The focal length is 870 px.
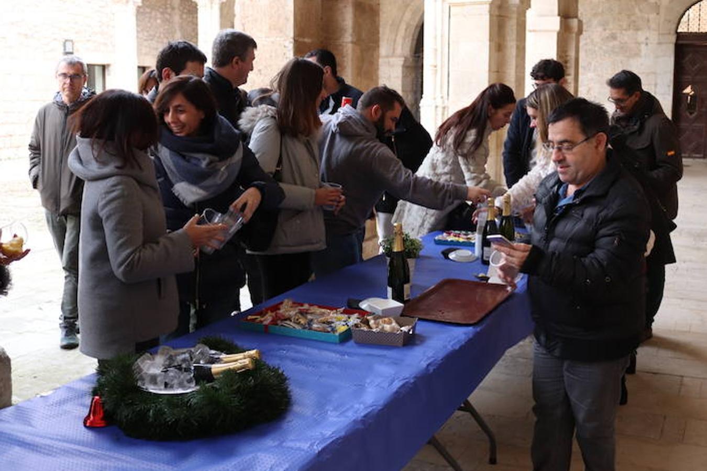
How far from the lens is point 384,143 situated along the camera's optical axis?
4.68 metres

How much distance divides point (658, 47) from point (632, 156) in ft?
54.8

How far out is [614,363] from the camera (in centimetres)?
277

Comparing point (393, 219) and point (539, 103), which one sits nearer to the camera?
point (539, 103)

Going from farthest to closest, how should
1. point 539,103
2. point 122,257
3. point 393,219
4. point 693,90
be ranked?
1. point 693,90
2. point 393,219
3. point 539,103
4. point 122,257

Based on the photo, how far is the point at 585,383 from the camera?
2777 millimetres

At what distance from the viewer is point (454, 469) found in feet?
11.3

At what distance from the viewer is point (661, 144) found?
4914 millimetres

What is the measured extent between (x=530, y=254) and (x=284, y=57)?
11.5 feet

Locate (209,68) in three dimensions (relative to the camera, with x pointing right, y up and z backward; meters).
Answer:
(-0.70, 0.81, -4.23)

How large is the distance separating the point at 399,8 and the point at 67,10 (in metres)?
7.16

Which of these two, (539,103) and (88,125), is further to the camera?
(539,103)

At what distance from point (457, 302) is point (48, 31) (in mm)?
14492

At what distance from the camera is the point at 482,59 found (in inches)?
349

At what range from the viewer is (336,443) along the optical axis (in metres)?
1.97

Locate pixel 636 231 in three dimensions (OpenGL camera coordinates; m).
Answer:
(0.85, 0.01, -2.61)

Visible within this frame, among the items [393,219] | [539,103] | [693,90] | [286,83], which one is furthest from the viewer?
[693,90]

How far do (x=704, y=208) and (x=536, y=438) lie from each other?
10.2 meters

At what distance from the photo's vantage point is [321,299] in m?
3.21

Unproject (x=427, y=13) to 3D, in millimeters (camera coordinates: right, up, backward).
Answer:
(1000, 2999, -11688)

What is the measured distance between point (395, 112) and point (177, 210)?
1.31m

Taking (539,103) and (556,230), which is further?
(539,103)

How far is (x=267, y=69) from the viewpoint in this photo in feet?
19.1
